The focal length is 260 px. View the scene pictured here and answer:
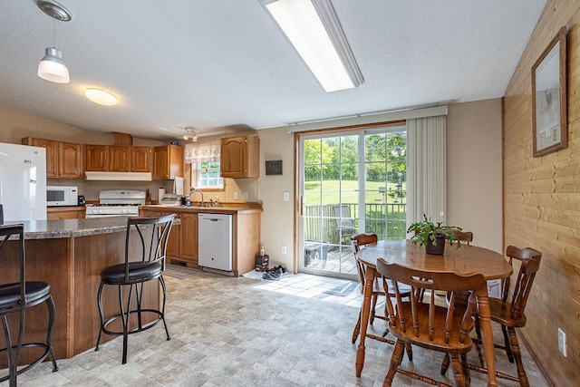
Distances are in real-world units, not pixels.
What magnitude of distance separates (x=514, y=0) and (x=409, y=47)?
0.64m

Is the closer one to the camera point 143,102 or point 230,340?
point 230,340

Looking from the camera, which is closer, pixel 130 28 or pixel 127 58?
pixel 130 28

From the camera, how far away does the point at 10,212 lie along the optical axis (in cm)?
362

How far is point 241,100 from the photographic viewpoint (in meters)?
3.24

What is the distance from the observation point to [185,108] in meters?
3.59

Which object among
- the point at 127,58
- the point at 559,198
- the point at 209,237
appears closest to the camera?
the point at 559,198

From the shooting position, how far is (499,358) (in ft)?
6.23

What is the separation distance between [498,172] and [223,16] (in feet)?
10.3

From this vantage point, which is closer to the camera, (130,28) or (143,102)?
(130,28)

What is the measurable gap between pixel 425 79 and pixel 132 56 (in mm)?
2784

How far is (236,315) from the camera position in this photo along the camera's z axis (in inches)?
101

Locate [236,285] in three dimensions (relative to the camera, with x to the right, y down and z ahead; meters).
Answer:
(-0.71, 1.20, 3.46)

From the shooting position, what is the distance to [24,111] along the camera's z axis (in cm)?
427

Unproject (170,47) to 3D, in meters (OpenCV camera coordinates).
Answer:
(-1.02, -1.25, 2.25)

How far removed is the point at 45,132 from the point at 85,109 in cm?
132

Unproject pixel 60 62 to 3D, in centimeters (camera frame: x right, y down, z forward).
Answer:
(-166, -95, 190)

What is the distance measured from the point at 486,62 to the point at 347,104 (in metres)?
1.38

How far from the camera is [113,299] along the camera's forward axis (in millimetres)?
2182

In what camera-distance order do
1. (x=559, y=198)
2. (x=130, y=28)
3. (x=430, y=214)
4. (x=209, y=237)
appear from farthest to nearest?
1. (x=209, y=237)
2. (x=430, y=214)
3. (x=130, y=28)
4. (x=559, y=198)

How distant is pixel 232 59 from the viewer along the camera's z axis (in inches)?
93.1

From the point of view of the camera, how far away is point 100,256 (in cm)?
207

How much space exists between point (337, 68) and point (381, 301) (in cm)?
249
